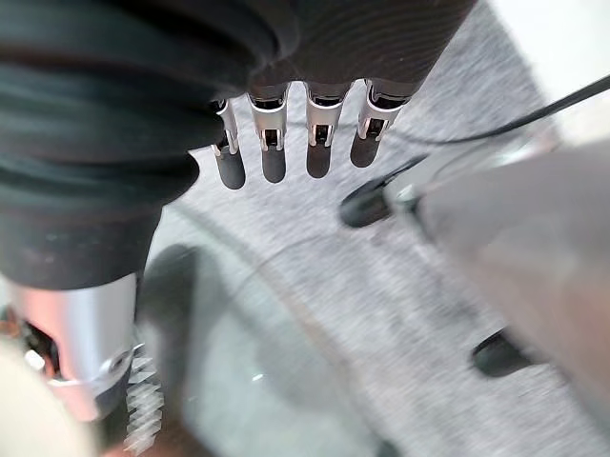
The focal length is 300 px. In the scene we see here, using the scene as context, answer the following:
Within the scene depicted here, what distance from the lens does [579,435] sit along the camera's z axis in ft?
1.900

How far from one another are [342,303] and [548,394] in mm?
429

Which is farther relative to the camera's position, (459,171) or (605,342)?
(459,171)

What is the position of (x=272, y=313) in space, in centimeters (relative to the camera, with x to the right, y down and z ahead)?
(-3.7, 15.3, 64.8)

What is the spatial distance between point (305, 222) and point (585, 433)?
2.266 ft

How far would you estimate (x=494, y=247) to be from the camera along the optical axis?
14.8 cm

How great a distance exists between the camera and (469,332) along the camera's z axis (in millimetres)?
581

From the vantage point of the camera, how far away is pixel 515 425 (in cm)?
59.9

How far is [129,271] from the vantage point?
2.57 inches

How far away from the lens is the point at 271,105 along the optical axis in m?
0.125

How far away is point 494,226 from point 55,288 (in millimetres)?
179

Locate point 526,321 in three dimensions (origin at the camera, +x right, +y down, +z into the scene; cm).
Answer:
(9.8, 3.2, 12.5)

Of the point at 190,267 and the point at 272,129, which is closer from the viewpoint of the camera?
the point at 272,129

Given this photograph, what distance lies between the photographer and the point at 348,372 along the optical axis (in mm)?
638

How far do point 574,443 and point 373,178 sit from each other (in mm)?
662

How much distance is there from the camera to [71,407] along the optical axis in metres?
0.131

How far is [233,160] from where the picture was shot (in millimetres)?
154

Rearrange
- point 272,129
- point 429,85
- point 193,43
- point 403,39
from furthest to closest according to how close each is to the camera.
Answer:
point 429,85
point 272,129
point 403,39
point 193,43

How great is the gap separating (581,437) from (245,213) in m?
0.804

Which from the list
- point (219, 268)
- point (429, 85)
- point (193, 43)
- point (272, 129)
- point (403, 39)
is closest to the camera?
point (193, 43)

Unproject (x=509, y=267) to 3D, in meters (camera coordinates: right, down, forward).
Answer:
(0.098, 0.011, 0.135)

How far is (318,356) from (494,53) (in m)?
0.645

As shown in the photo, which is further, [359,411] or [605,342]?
[359,411]
